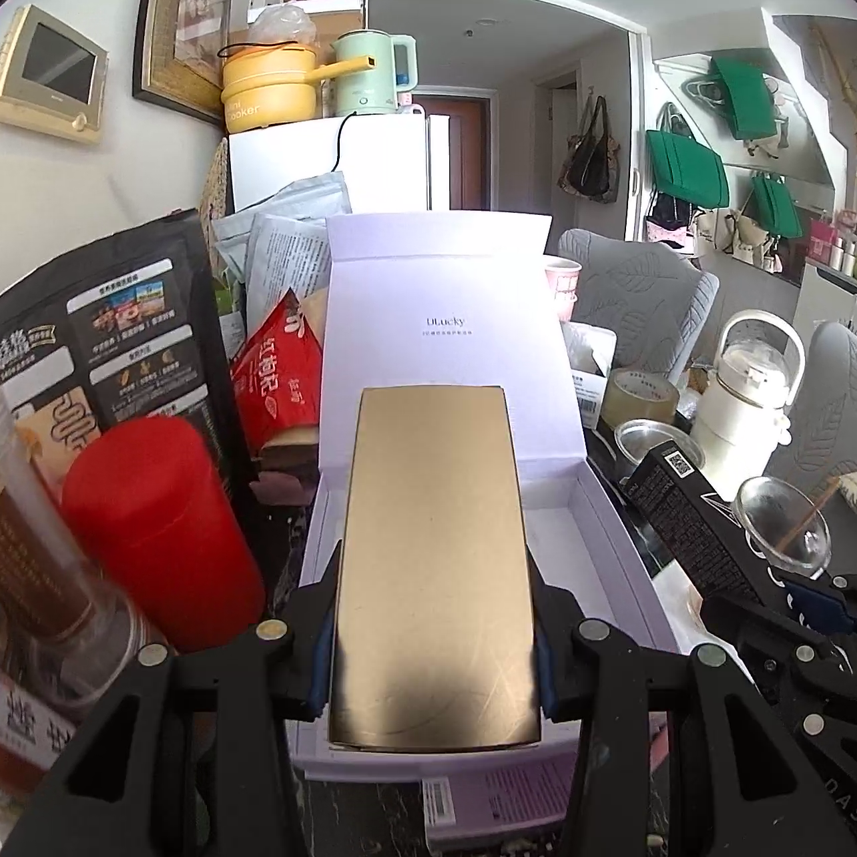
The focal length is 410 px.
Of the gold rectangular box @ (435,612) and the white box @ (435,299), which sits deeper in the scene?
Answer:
the white box
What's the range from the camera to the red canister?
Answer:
17.1 centimeters
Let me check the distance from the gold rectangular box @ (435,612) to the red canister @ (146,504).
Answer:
16.8 centimeters
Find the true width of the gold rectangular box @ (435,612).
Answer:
4.3 centimeters
